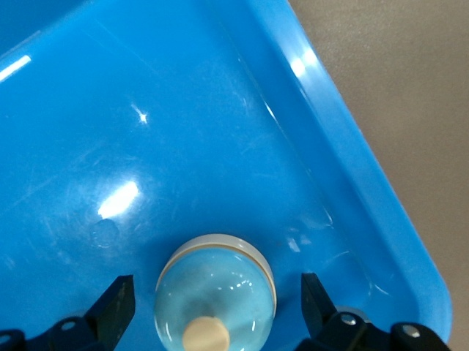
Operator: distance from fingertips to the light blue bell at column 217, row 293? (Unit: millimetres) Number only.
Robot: 41
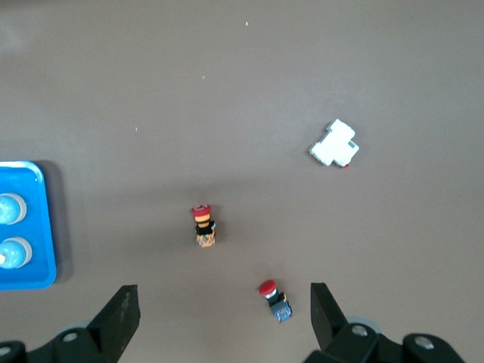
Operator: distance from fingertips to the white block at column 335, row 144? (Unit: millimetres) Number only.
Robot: 427
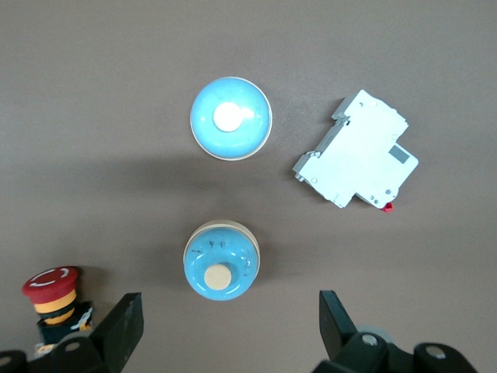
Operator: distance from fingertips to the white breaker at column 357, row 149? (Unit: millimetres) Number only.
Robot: 131
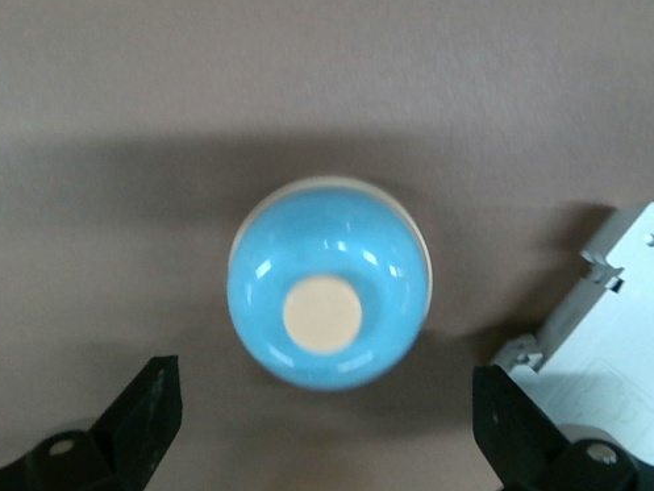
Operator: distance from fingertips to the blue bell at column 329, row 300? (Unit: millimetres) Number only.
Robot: 45
